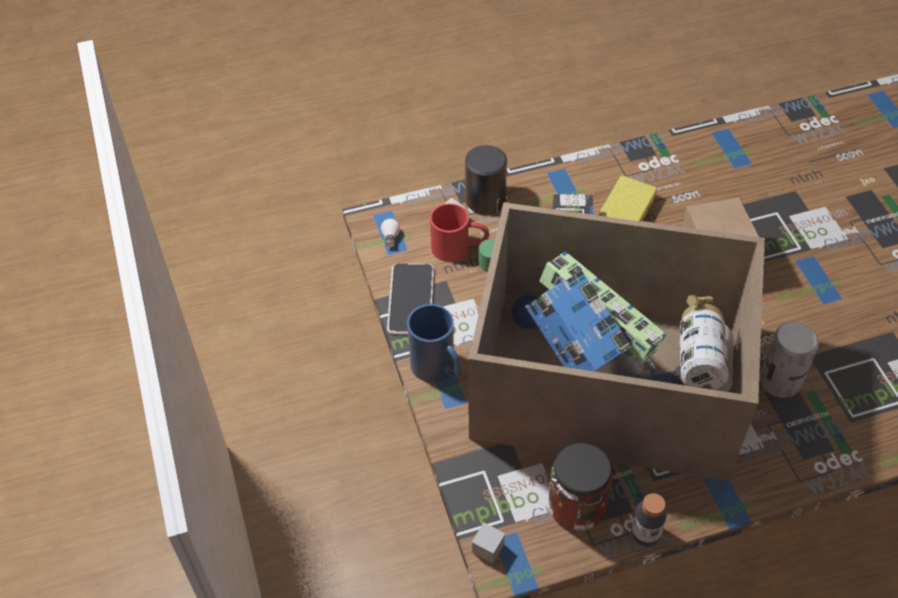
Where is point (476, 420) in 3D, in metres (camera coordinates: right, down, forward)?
(0.042, 0.183, 1.730)

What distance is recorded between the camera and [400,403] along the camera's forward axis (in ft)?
8.65

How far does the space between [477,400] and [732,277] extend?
45.9 centimetres

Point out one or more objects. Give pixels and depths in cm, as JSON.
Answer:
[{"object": "can", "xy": [485, 179], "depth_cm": 198.4}, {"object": "block", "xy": [487, 543], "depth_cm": 163.3}]

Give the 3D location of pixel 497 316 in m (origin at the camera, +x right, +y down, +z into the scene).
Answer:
(0.078, 0.028, 1.847)

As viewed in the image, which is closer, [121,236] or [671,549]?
[121,236]

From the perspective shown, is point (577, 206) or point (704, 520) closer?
point (704, 520)

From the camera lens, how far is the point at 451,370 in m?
1.82

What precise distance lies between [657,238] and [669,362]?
0.22 metres

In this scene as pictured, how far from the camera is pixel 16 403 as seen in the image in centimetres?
265.3

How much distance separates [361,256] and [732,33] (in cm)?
187.3

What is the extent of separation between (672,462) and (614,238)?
354mm

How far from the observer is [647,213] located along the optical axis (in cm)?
205.8

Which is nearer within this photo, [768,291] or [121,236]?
[121,236]

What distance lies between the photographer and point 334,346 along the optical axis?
2739 mm

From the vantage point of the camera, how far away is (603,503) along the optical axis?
1.64m

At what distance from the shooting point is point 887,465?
173.9 centimetres

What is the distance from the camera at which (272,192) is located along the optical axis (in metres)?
3.05
